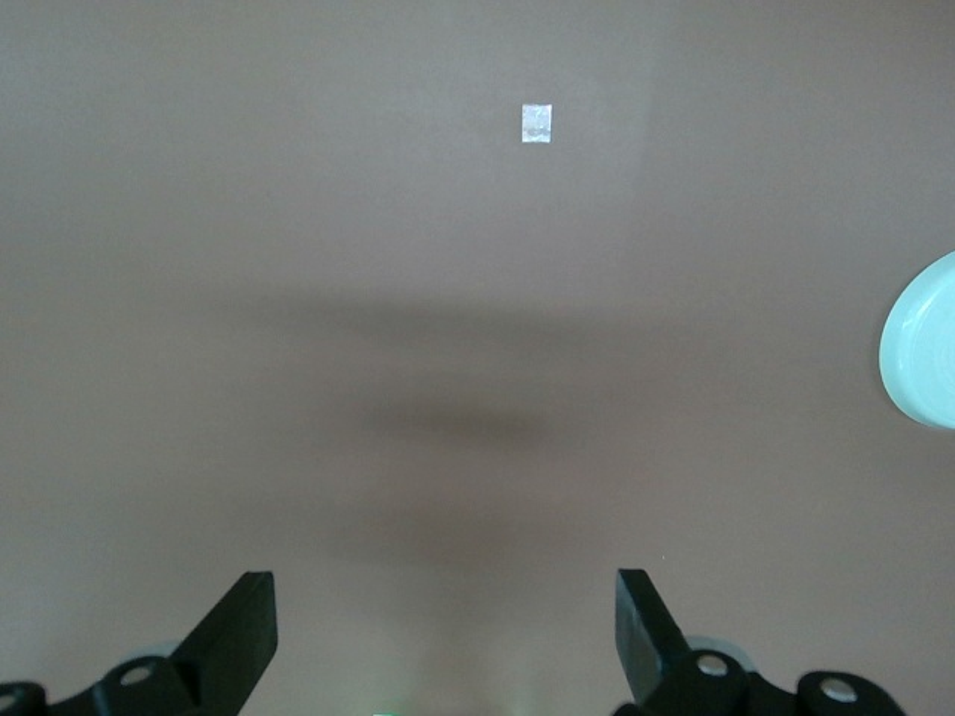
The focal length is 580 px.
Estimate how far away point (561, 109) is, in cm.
47.6
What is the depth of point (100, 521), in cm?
58.5
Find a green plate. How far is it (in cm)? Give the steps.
Pixel: (924, 358)
Edges: (916, 276), (916, 421)
Apparent span = 421 - 276 = 145 px
Physical span ≈ 14.0 cm
Depth = focal length * physical span / apparent span = 580 * 14.0 / 145 = 56.0 cm
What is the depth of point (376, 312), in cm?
52.4
